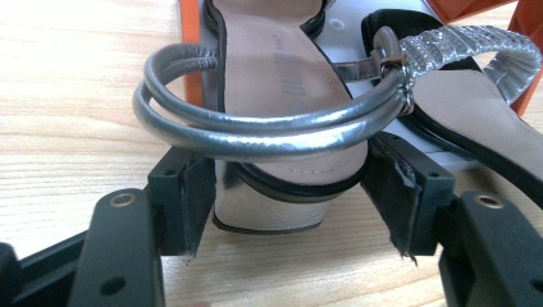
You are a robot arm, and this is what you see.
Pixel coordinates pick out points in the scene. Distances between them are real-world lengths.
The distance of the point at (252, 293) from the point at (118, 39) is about 6.6 in.
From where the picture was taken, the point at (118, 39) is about 6.8 in away.
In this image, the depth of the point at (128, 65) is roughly 6.4 in.
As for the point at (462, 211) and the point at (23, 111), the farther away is the point at (23, 111).
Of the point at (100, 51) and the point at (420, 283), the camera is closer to the point at (420, 283).
